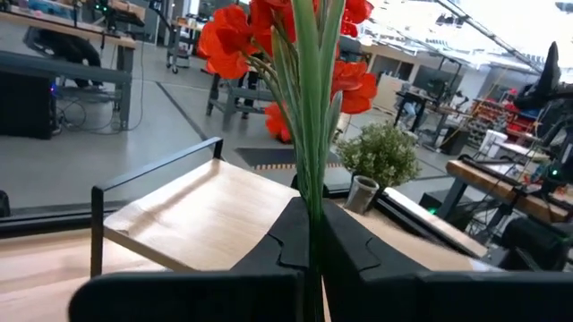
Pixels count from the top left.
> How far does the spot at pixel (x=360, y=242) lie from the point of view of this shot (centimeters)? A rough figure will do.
7 cm
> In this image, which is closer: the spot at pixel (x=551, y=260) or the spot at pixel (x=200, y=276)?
the spot at pixel (x=200, y=276)
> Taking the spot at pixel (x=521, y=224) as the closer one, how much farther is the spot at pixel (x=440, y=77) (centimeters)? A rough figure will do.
424 cm
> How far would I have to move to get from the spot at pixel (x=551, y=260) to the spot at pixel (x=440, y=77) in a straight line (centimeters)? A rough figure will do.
502 cm
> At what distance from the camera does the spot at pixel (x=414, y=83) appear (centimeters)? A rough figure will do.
489 cm
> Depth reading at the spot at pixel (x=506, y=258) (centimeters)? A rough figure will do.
54 cm
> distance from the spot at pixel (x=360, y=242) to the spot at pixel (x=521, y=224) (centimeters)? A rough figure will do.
62 cm
